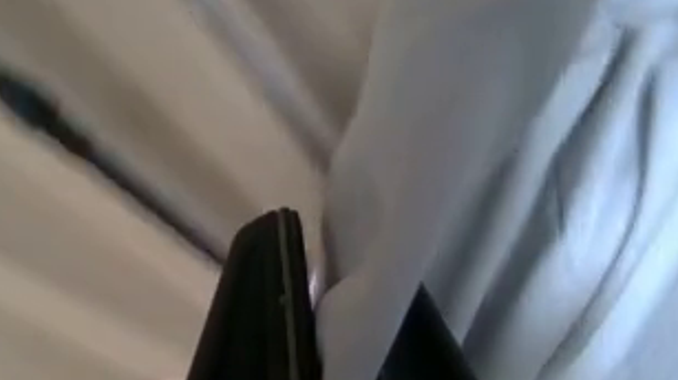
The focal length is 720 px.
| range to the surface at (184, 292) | 117 centimeters |
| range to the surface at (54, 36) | 77 centimeters |
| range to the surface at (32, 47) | 75 centimeters |
